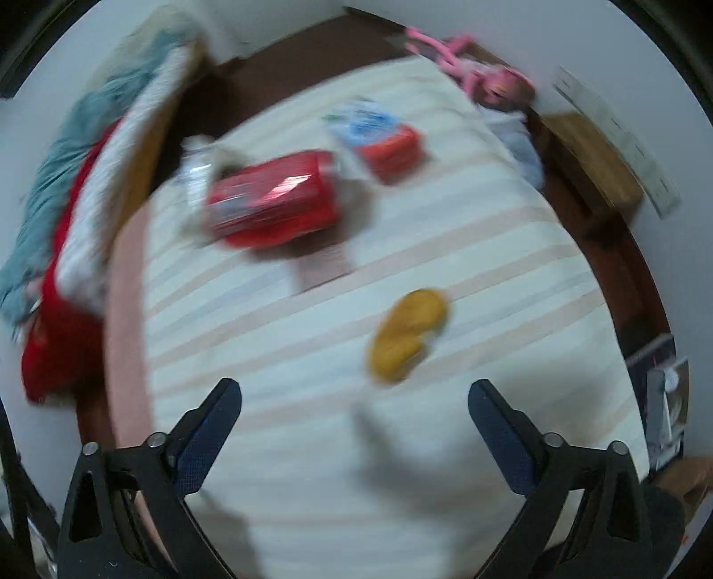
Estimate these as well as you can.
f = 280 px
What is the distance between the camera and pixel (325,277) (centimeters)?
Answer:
I'd say 21.8 centimeters.
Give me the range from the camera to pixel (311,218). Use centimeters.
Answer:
Roughly 19.5 centimeters.
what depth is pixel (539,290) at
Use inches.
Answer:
It's roughly 6.6 inches from the lens.
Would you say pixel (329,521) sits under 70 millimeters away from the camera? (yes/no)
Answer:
No.
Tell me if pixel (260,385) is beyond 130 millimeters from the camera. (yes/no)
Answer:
Yes.
